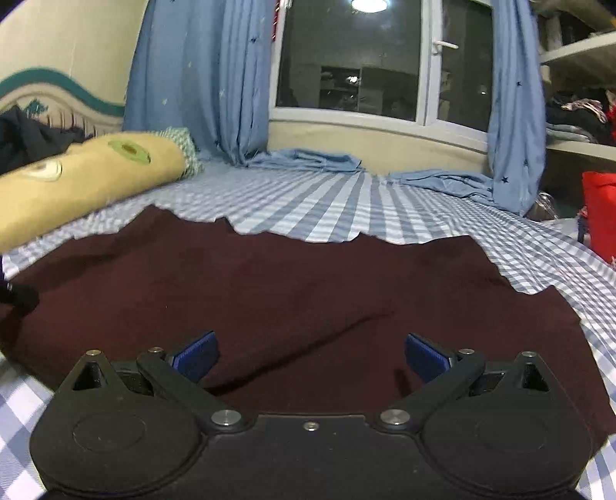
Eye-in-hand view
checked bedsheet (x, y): (327, 207)
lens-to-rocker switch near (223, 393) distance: Not in this picture
